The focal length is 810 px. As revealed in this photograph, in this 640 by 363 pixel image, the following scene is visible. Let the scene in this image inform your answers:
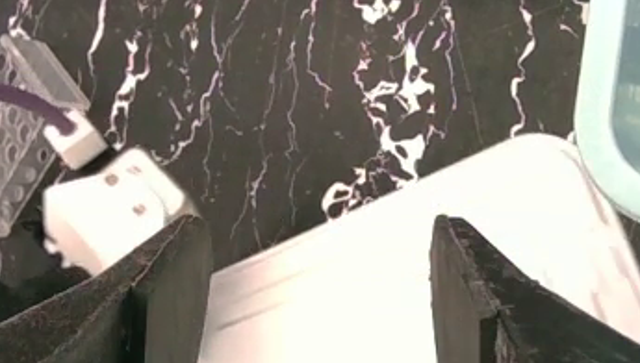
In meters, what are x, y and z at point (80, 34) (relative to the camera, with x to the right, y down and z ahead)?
(-0.173, -0.108, 0.587)

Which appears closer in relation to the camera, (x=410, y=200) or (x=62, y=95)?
(x=410, y=200)

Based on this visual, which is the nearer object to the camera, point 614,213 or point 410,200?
point 614,213

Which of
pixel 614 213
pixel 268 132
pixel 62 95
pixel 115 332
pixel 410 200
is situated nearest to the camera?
pixel 115 332

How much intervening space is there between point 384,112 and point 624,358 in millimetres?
369

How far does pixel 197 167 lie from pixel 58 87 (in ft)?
0.412

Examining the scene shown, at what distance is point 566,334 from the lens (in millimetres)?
87

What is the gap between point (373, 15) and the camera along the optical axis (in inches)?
17.76

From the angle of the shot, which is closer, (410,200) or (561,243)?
(561,243)

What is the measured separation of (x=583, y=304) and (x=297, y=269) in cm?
16.2

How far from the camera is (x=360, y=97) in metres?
0.454

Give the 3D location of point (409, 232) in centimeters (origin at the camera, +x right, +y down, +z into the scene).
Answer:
(4.7, 2.7, 42.6)

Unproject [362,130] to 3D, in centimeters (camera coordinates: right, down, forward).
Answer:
(2.5, -2.9, 45.4)

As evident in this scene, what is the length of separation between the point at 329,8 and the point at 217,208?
0.144 meters

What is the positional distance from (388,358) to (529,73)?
165 mm

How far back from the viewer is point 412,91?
43.6cm

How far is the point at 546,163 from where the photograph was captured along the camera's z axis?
39.1 centimetres

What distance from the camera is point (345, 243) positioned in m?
0.447

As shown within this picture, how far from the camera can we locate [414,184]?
1.409 ft

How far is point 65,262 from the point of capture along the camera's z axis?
1.223 feet

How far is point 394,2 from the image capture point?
1.457 ft

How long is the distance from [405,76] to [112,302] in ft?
1.163

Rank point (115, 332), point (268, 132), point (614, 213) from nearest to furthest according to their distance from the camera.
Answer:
1. point (115, 332)
2. point (614, 213)
3. point (268, 132)
